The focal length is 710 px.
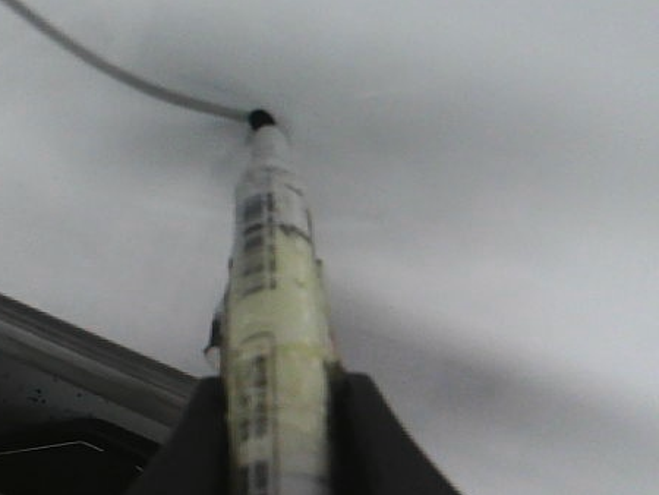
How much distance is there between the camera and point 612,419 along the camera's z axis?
0.175 meters

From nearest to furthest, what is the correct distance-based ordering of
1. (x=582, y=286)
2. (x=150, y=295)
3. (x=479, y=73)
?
(x=479, y=73)
(x=582, y=286)
(x=150, y=295)

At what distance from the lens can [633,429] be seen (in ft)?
0.576

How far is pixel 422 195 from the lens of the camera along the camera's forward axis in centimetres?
15.2

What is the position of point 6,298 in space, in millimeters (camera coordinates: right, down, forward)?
(-92, 14, 200)

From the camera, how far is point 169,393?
0.657 feet

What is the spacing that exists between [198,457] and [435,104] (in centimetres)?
8.4

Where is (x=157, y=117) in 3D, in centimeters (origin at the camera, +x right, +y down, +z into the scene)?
(-3.8, -2.8, 15.5)

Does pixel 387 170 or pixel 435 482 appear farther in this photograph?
pixel 387 170

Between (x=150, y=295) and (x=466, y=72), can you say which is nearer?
(x=466, y=72)

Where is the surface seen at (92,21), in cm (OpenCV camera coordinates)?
(-4.9, -4.7, 14.6)

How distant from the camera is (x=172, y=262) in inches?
6.95

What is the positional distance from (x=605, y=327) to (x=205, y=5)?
109 mm

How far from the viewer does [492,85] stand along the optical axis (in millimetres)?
137

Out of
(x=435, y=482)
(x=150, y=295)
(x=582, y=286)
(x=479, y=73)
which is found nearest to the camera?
(x=435, y=482)

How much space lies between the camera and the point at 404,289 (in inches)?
6.56

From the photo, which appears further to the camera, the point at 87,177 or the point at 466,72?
the point at 87,177

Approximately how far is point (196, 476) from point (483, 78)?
9.1 centimetres

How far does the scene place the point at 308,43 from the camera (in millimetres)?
139

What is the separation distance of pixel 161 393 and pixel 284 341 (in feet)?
0.350

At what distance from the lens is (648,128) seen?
5.35 inches

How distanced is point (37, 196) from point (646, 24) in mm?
137

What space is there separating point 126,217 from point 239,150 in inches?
1.43
